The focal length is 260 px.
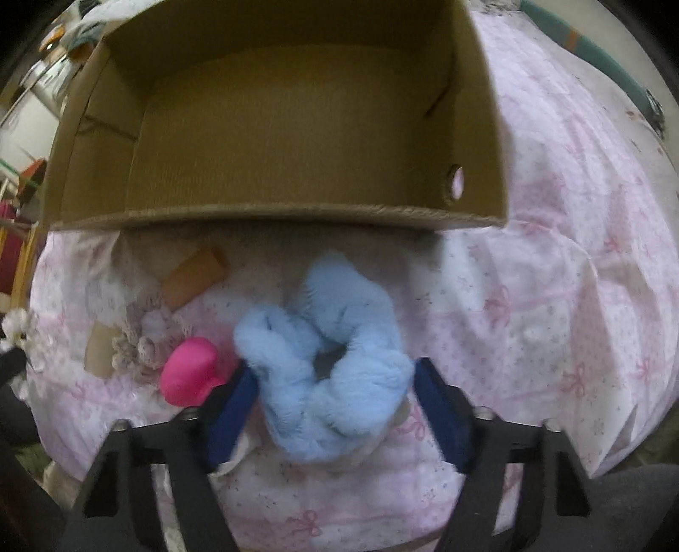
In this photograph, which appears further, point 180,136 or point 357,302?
point 180,136

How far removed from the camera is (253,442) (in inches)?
5.07

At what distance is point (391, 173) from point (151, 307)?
0.19 m

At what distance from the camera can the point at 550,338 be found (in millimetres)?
132

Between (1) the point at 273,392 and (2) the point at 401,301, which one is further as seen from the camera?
(2) the point at 401,301

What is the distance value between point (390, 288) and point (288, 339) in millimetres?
65

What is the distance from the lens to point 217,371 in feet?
0.43

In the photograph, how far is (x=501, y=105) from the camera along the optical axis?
0.607 feet

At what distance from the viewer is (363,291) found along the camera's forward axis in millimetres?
117

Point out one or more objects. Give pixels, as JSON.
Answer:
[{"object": "blue scrunchie", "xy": [331, 364]}, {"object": "empty box", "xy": [296, 216]}]

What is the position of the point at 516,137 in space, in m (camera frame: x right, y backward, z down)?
(0.172, -0.174, -0.151)

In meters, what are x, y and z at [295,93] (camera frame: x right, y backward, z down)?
(-0.034, -0.162, -0.161)

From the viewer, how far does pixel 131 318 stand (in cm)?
14.2

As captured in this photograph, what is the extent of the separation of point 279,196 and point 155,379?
0.15m

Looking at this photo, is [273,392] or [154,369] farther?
[154,369]

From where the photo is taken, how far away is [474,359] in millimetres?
133

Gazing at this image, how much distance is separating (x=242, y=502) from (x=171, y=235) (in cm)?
18.8

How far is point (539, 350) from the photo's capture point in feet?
0.44
